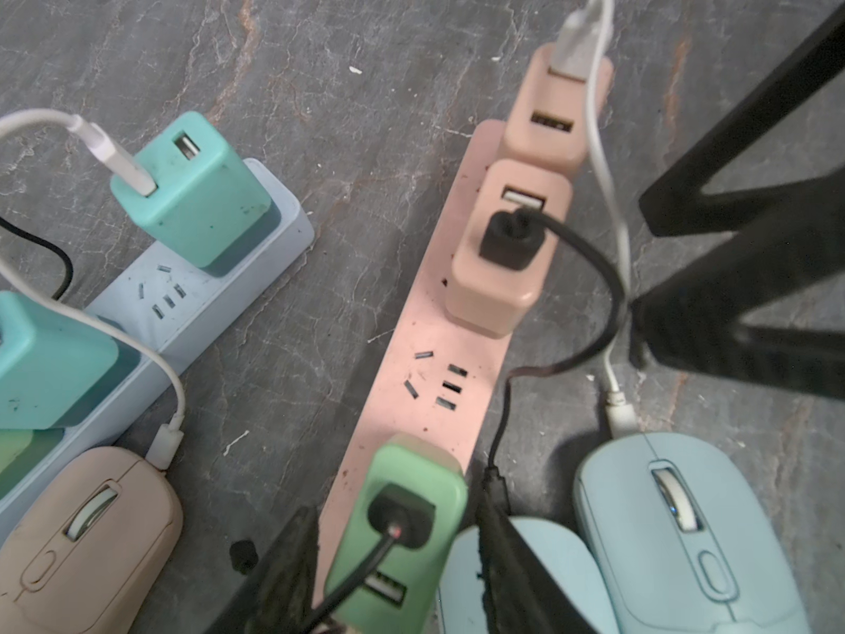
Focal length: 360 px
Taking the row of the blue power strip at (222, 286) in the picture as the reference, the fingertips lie below it.
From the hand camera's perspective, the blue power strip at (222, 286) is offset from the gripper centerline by 3 centimeters up.
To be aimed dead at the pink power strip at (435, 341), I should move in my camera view up.
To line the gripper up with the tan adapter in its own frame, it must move 9 centimeters up.
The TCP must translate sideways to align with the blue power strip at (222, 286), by 8 centimeters left.
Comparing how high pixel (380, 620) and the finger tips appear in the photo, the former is lower.
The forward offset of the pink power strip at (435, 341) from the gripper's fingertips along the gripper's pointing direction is 6 centimeters.
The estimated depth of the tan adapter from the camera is 11 centimeters.
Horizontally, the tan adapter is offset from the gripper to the right.
